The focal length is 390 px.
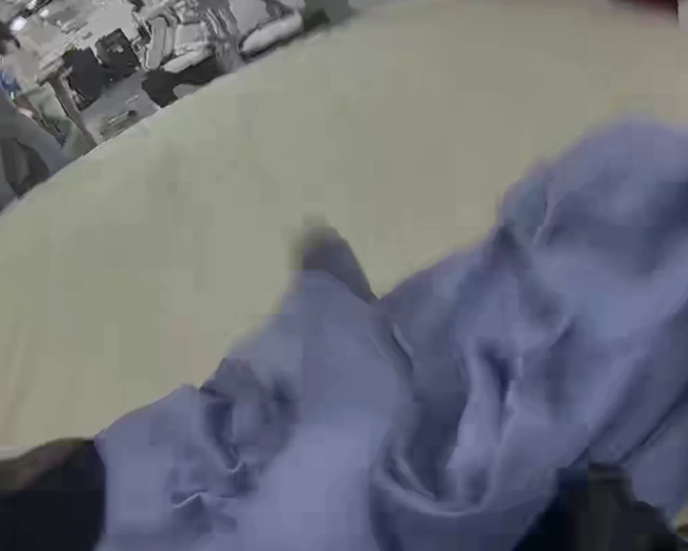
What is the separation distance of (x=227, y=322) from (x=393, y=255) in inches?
4.25

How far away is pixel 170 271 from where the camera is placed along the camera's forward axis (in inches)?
11.16

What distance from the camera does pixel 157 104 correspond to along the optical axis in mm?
3010

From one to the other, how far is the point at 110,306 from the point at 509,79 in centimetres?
44.8

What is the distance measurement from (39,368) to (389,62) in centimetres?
56.1

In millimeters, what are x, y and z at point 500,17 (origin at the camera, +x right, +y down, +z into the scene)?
(293, -445, 564)

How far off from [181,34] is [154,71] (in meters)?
0.56

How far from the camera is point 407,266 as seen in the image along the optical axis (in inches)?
8.85

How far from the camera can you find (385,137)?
0.34 meters

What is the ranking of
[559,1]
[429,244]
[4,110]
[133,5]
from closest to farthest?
1. [429,244]
2. [559,1]
3. [4,110]
4. [133,5]

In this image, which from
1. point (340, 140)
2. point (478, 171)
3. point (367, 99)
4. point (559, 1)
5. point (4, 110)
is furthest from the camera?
point (4, 110)

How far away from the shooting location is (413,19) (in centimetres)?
69.3

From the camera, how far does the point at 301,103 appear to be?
48.2cm

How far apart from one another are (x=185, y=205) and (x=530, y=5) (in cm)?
72.4

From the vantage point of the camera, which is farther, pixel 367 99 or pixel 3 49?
pixel 3 49

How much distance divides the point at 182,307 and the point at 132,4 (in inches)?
143.42

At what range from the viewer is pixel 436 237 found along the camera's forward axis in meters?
0.23

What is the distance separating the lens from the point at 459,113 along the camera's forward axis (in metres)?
0.34

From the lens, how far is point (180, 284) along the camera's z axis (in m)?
0.27

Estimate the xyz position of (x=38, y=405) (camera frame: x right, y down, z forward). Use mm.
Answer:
(-212, 95, 209)

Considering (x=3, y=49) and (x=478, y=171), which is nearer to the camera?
(x=478, y=171)

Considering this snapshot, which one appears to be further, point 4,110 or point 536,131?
point 4,110

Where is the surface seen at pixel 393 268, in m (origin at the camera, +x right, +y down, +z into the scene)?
(0.029, -0.004, 0.226)
